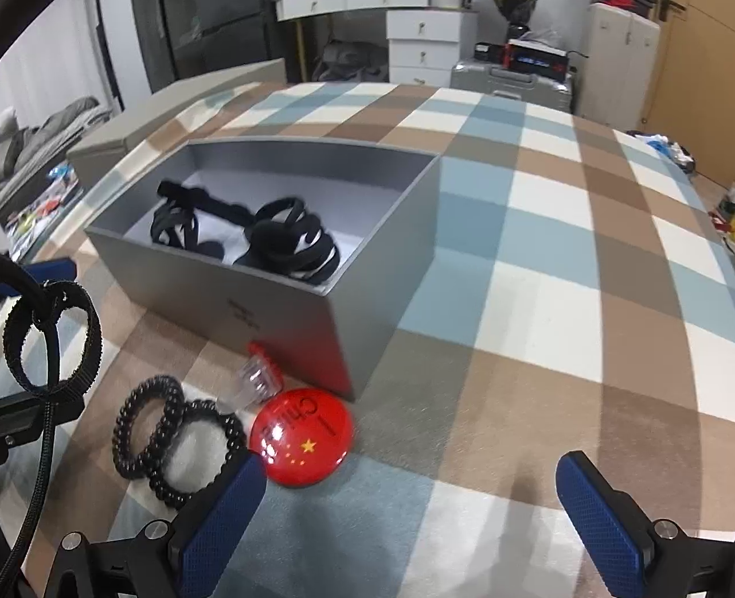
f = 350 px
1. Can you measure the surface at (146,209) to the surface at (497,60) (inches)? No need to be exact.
56 in.
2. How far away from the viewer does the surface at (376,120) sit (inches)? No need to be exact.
14 in.
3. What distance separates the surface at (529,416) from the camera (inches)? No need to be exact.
5 in.
